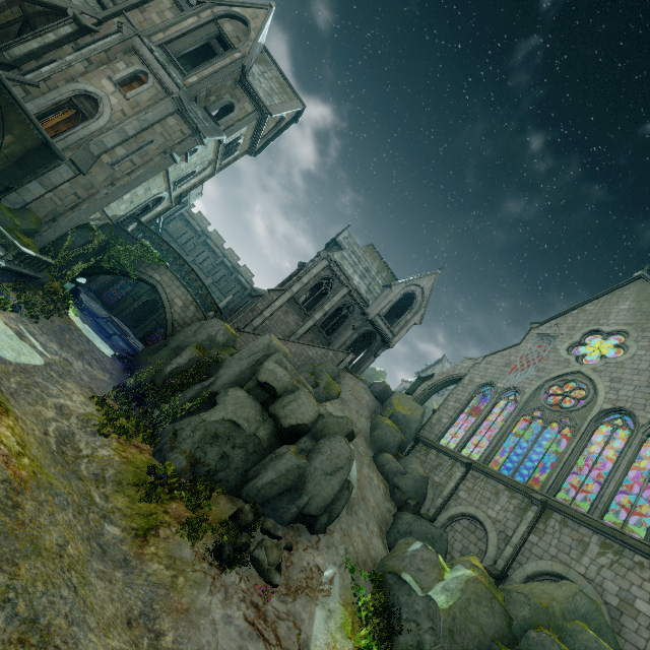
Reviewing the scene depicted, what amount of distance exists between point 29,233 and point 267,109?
55.4 ft

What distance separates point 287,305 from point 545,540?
76.9ft

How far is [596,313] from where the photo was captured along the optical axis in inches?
1000

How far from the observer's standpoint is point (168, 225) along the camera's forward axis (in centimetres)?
4269

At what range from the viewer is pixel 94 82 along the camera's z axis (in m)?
18.4

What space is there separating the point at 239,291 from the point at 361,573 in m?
38.7

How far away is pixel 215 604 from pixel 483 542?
15177 mm

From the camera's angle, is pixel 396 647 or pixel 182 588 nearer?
pixel 182 588

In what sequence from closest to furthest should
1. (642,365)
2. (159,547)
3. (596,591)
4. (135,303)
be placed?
(159,547)
(596,591)
(642,365)
(135,303)

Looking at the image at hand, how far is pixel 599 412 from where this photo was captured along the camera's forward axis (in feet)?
63.0

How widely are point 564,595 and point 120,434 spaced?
718 inches

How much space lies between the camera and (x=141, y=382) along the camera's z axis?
19.5 metres

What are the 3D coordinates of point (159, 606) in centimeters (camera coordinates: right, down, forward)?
(-403, 688, 793)

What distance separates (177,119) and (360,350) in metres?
25.8

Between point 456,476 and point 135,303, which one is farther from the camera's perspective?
point 135,303

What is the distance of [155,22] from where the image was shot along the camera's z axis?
21156mm

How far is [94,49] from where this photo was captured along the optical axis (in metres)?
18.0

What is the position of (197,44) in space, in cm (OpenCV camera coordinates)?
(-823, -1813, 2098)

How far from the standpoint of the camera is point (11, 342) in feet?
39.5

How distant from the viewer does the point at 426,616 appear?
12.1 m

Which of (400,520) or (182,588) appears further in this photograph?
(400,520)

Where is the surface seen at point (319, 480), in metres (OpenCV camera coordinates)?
(-0.24, 6.66, 13.88)

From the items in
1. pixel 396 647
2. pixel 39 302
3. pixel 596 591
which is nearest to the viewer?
pixel 396 647
